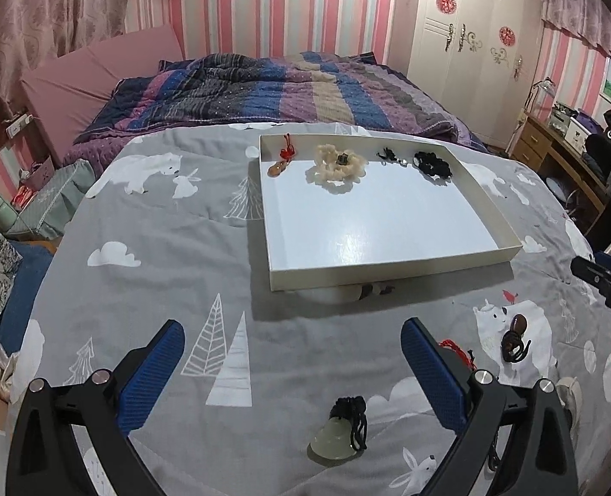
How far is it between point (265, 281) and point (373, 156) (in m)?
0.28

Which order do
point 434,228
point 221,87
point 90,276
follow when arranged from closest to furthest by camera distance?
point 90,276
point 434,228
point 221,87

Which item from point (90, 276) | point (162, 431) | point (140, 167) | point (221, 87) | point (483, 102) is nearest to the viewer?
point (162, 431)

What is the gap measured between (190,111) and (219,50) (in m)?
1.86

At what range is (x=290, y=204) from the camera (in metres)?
0.31

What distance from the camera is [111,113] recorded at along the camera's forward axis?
102.9 centimetres

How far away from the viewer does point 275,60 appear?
1931 millimetres

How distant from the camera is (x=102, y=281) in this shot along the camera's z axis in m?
0.22

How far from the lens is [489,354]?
0.679 feet

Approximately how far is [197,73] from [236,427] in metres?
1.84

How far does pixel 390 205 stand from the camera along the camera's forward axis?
0.33 m

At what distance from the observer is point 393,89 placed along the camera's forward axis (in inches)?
56.25

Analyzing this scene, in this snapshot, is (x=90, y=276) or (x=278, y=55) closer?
(x=90, y=276)

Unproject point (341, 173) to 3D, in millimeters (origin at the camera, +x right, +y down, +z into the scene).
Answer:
(48, -98, 335)

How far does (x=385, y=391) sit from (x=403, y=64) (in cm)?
267.1

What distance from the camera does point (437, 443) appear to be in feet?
0.51

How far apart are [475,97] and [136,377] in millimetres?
3074

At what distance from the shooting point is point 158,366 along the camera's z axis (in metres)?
0.08

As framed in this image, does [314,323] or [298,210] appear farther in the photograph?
[298,210]

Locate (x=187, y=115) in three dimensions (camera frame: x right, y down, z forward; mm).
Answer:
(-530, -609, 1013)

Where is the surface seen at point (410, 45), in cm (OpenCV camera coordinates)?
(96.8, -179.3, 169.6)

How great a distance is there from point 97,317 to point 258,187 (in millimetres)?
245
